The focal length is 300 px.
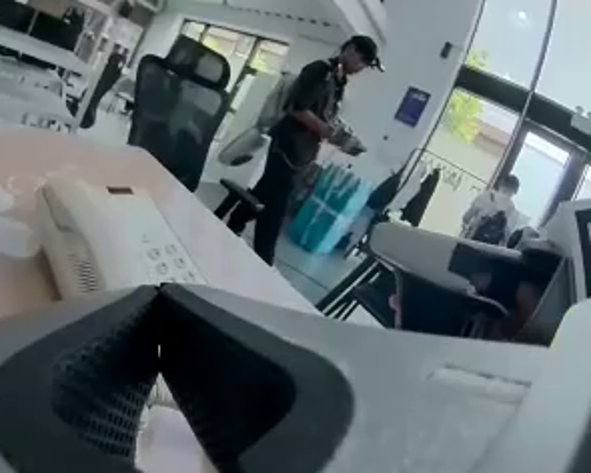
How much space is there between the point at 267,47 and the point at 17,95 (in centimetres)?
401.5

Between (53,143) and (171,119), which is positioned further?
(171,119)

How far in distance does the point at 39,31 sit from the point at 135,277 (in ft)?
8.35

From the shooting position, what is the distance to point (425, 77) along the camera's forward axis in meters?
3.52

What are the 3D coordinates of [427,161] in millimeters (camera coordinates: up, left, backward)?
(781, -1578, -3707)

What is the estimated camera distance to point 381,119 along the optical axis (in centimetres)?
375.0

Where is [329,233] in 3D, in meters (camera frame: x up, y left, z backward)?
(0.026, -0.326, -3.176)

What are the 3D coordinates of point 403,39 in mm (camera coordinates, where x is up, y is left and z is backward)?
(2310, -1570, -3540)

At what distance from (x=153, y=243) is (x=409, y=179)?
3.79m

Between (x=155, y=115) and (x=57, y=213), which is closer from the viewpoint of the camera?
(x=57, y=213)

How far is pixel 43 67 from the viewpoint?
157.5 centimetres

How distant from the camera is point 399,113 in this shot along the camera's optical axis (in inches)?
144.44

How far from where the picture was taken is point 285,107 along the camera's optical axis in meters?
1.53

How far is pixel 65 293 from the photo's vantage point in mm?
218

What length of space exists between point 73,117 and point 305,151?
1471 millimetres

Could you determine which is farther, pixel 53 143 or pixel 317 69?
pixel 317 69

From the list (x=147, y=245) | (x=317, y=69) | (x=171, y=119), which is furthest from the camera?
(x=317, y=69)

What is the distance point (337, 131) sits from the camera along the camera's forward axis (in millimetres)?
1564

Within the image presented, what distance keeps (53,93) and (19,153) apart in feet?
6.68

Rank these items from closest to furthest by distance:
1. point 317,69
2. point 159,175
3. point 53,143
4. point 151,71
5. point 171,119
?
point 53,143 → point 159,175 → point 151,71 → point 171,119 → point 317,69

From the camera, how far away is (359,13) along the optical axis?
9.711 ft

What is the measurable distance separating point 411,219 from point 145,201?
3.59 meters

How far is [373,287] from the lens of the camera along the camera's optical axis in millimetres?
2019
